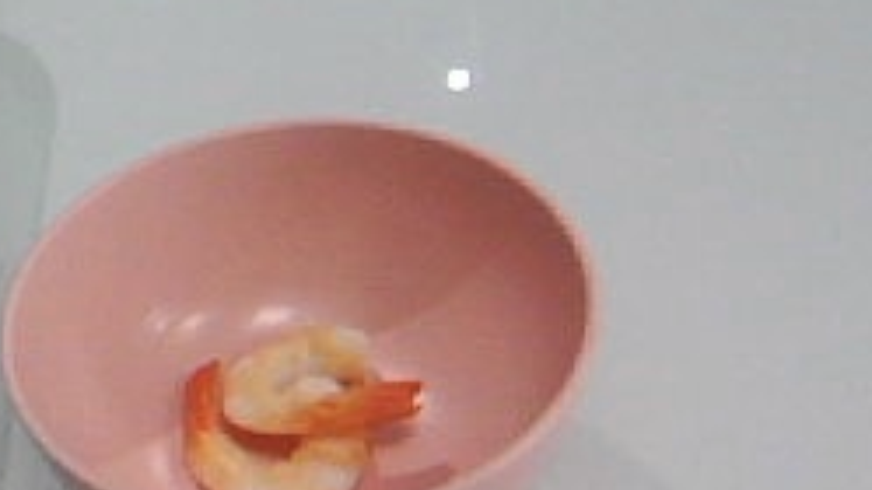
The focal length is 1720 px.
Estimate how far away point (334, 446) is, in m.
0.401
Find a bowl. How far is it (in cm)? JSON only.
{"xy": [236, 236], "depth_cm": 43.0}
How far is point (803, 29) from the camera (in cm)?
53.4
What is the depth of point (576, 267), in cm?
37.9
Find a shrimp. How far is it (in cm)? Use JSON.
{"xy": [250, 474], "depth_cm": 40.1}
